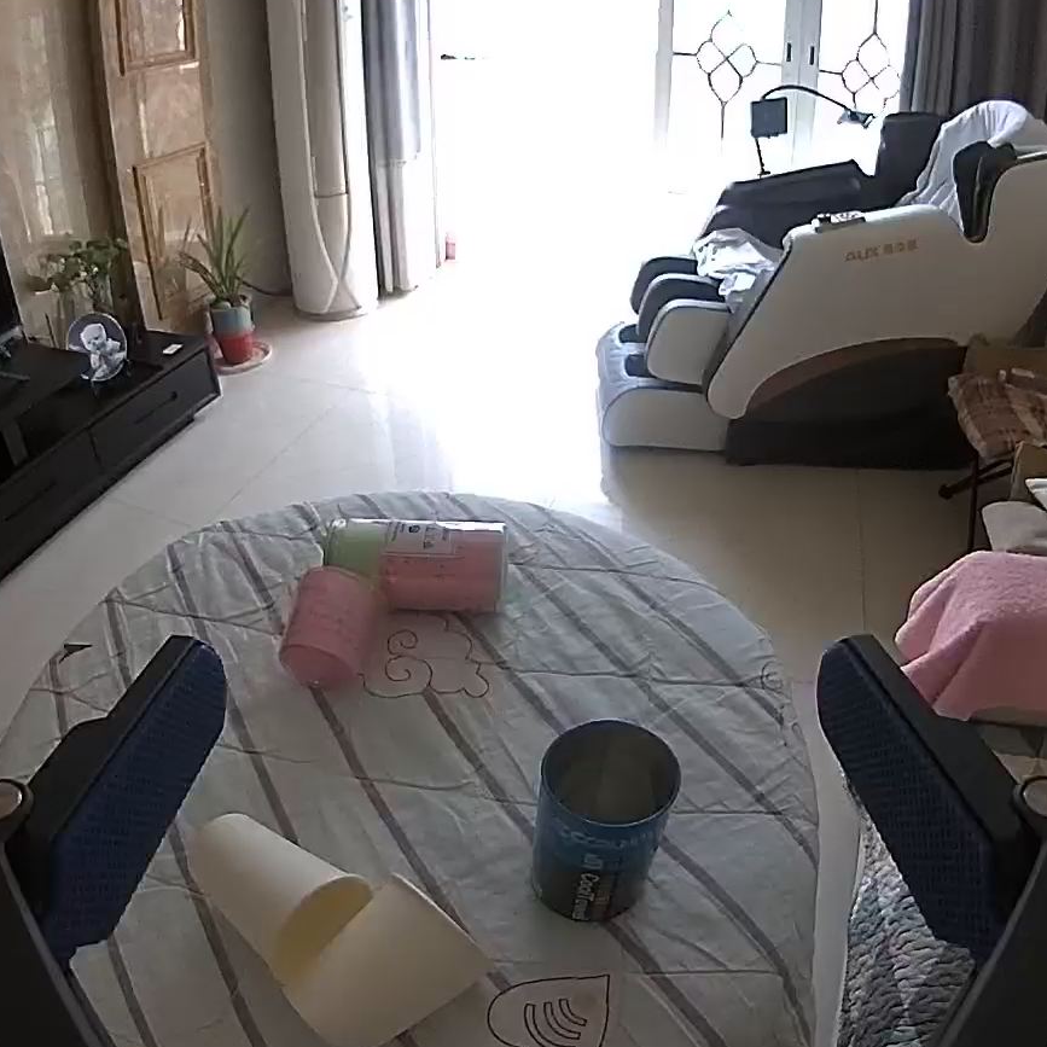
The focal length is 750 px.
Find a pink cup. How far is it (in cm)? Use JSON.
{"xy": [335, 614], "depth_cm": 48.2}
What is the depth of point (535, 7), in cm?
292.5
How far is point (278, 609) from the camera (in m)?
0.553
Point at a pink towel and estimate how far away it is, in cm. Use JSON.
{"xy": [1031, 635], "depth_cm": 69.9}
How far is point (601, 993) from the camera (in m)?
0.301
